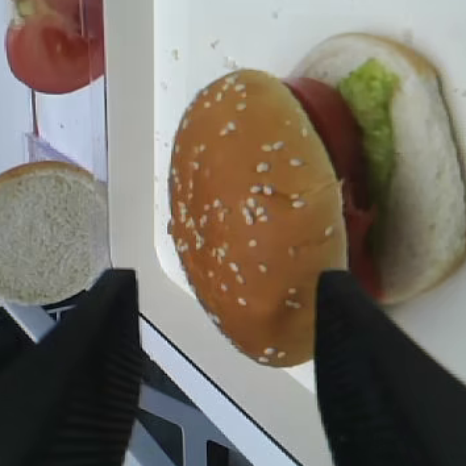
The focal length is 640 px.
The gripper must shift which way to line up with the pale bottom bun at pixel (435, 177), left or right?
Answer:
Relative to my fingers, the pale bottom bun at pixel (435, 177) is on my right.
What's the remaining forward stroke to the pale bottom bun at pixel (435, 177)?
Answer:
Projected onto the approach axis, the distance from the fingertips to the pale bottom bun at pixel (435, 177) comes to 2.9in.
